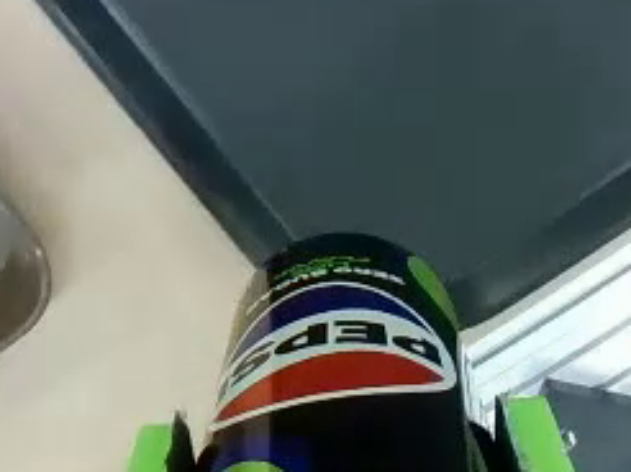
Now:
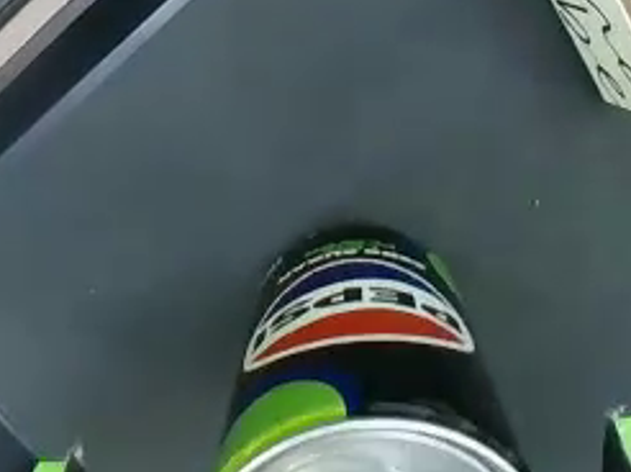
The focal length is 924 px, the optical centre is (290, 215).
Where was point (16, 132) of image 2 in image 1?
out of view
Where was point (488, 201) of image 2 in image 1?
out of view
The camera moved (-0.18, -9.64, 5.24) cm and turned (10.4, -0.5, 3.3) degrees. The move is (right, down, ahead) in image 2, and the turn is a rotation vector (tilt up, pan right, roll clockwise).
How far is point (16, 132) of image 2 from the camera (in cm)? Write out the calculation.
Match in image 1: out of view, so can't triangulate
Depth by eye ~ 23.1 cm
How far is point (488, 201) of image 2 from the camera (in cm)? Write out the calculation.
Match in image 1: out of view, so can't triangulate
Depth by eye ~ 23.2 cm
